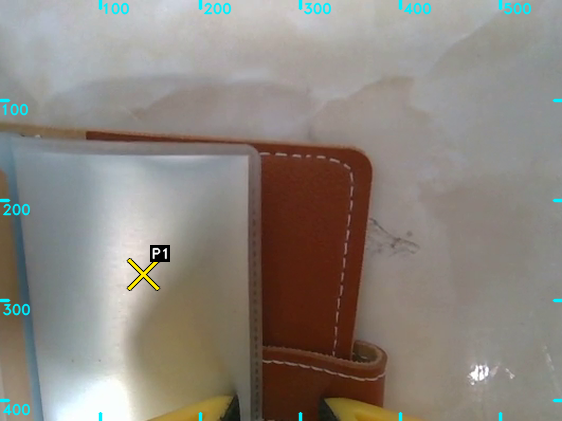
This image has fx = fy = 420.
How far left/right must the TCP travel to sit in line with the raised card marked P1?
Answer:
2.9 cm to the left
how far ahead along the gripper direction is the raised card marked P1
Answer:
0.7 cm
